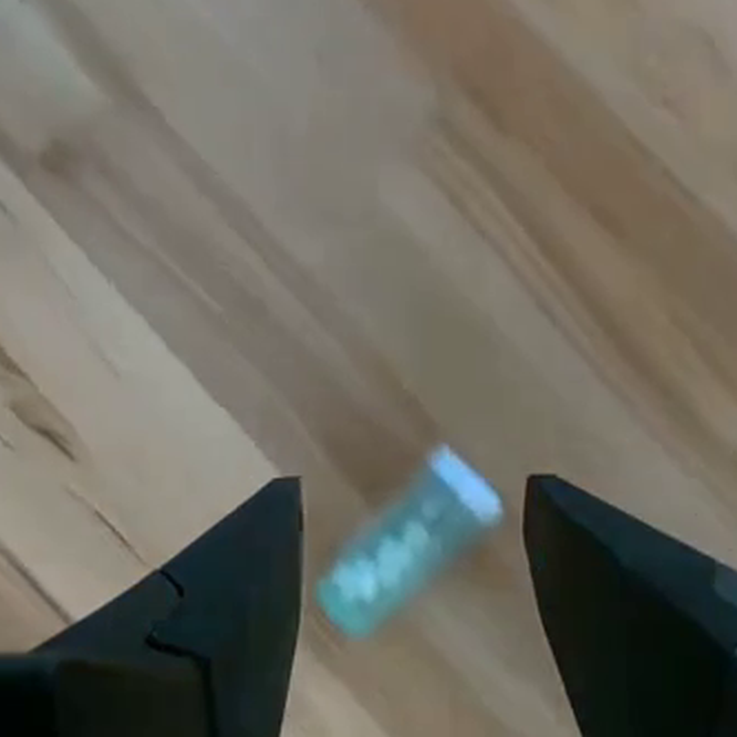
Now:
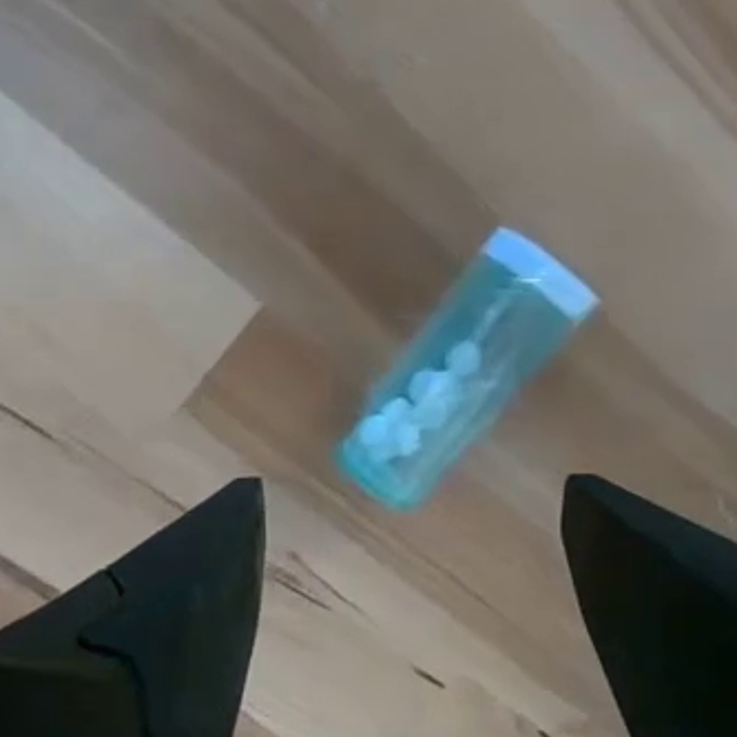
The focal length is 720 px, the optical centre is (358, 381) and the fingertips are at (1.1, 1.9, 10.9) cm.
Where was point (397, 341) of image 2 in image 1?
[369, 513]
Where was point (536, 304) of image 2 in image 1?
[466, 505]
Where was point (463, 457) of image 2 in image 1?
[407, 608]
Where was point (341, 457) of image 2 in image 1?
[319, 592]
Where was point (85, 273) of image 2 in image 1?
[175, 439]
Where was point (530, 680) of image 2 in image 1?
out of view
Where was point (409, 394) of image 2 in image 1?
[375, 555]
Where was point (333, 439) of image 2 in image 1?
[315, 578]
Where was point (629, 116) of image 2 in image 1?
[542, 382]
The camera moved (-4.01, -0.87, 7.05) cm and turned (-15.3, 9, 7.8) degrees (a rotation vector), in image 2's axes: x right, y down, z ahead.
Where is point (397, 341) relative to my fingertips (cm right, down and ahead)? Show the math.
Match in image 1: (369, 513)
Lens distortion: small
Corrected for the turn = (369, 513) rotated by (15.3, -9, -7.8) degrees = (260, 325)
Parallax in x = 260 - 397 = -137 px
Pixels from centre = 260 - 358 = -98 px
Depth = (focal length * move right - pixels from centre * move ahead) / parallax = (720 * (-4.01) - (-98) * 7.05) / (-137) = (-2887.2 - (-690.9)) / (-137) = -2196.3 / (-137) = 16.0 cm
Right of the camera = (x - centre x) * depth / focal length = (397 - 358) * 16.0 / 720 = 0.9 cm
Down from the camera = (y - centre y) * depth / focal length = (341 - 381) * 16.0 / 720 = -0.9 cm
From the fingertips = (right, down, depth) - fingertips = (0.9, -0.9, 16.0) - (1.1, 1.9, 10.9) = (-0.2, -2.8, 5.1) cm
Between the fingers? no
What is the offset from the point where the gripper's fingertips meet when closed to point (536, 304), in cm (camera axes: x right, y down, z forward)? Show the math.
Match in image 1: (466, 505)
Lens distortion: small
Corrected for the turn = (466, 505) rotated by (15.3, -9, -7.8) degrees = (354, 303)
Parallax in x = 354 - 536 = -182 px
Pixels from centre = 354 - 358 = -4 px
Depth = (focal length * move right - pixels from centre * move ahead) / parallax = (720 * (-4.01) - (-4) * 7.05) / (-182) = (-2887.2 - (-28.2)) / (-182) = -2859 / (-182) = 15.7 cm
Right of the camera = (x - centre x) * depth / focal length = (536 - 358) * 15.7 / 720 = 3.9 cm
Down from the camera = (y - centre y) * depth / focal length = (304 - 381) * 15.7 / 720 = -1.7 cm
From the fingertips = (right, down, depth) - fingertips = (3.9, -1.7, 15.7) - (1.1, 1.9, 10.9) = (2.8, -3.6, 4.8) cm
Between the fingers? no
